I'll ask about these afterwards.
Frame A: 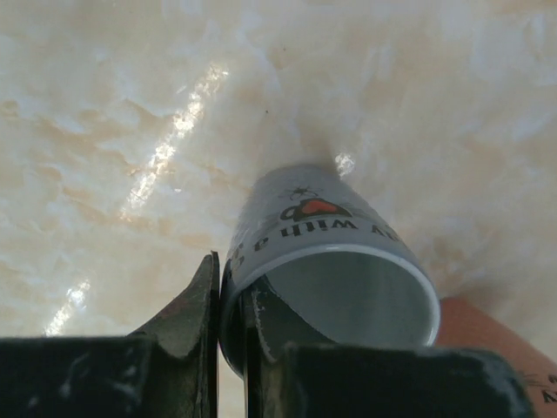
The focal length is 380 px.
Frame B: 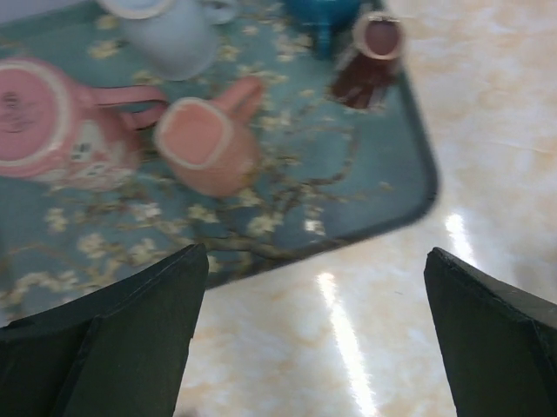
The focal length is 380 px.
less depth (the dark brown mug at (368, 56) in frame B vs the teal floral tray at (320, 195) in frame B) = the dark brown mug
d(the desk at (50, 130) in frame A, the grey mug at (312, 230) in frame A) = 143 mm
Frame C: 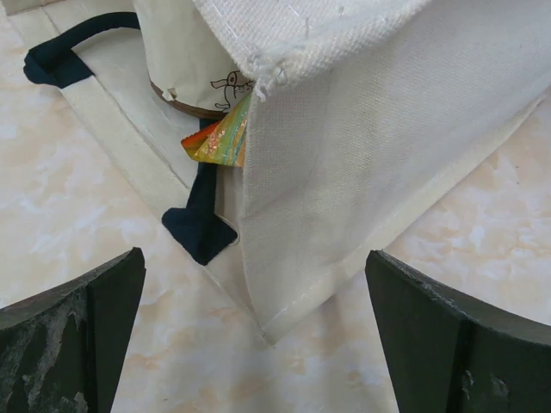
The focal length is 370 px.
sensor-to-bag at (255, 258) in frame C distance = 143 mm
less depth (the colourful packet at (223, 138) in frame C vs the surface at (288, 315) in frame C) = the surface at (288, 315) in frame C
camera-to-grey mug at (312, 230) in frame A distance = 114 mm
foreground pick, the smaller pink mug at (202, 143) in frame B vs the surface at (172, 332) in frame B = the surface at (172, 332) in frame B
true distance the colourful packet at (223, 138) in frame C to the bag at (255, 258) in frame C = 88 mm
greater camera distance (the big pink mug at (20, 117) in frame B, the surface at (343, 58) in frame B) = the surface at (343, 58) in frame B
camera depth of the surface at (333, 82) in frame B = 371 mm
